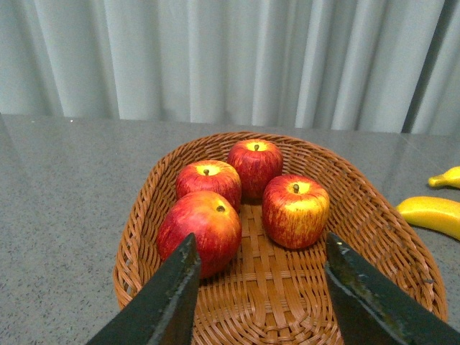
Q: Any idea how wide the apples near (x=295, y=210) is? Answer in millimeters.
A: Just about 64 millimeters.
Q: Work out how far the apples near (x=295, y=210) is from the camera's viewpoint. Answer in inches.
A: About 10.6 inches.
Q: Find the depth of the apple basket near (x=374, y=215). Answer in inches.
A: The camera is 11.1 inches from the apple basket near (x=374, y=215).
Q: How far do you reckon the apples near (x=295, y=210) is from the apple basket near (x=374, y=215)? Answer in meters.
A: Looks like 0.082 meters.
